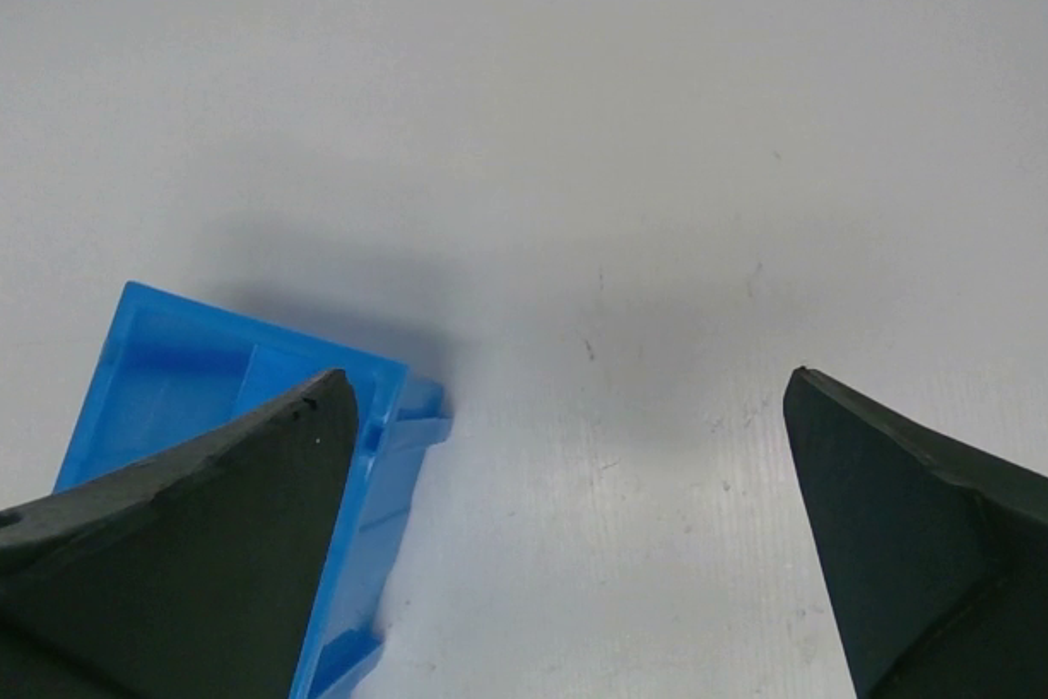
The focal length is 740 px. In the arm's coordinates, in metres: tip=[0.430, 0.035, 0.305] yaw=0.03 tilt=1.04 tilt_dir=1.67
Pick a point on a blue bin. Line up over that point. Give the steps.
Blue bin: at (197, 361)
Where the gripper would land: (638, 403)
Gap right in the picture ≈ -0.245 m
Gap up in the picture ≈ 0.023 m
Picture right, in the arm's axes = (cos(yaw), sin(yaw)) = (cos(0.03), sin(0.03)) = (1.000, 0.030)
Picture up, in the arm's axes = (-sin(yaw), cos(yaw)) = (-0.030, 1.000)
Move = gap right × picture right + gap up × picture up = -0.245 × (1.000, 0.030) + 0.023 × (-0.030, 1.000) = (-0.246, 0.016) m
Target = tip + move = (0.430, 0.035) + (-0.246, 0.016) = (0.184, 0.051) m
Length of the move = √((-0.246)² + 0.016²) = 0.247 m
Lined up before the move (within 0.02 m)? 0.247 ≥ 0.02, so no
